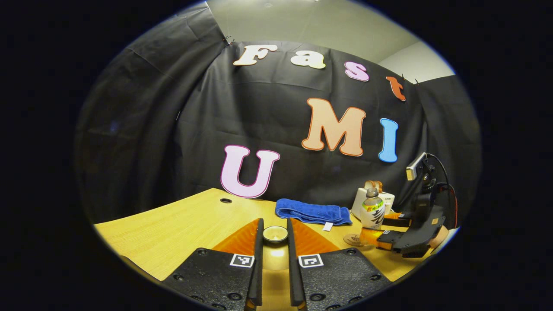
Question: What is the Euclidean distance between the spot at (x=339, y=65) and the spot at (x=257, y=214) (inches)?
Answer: 44.2 inches

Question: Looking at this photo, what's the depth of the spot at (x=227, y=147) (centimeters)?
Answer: 70.3 centimeters

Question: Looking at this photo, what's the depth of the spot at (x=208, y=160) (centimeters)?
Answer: 69.0 centimeters

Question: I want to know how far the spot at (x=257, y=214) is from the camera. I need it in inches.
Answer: 18.9 inches

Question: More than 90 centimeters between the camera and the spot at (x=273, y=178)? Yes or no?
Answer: no

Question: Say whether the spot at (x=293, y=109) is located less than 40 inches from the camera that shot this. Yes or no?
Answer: yes

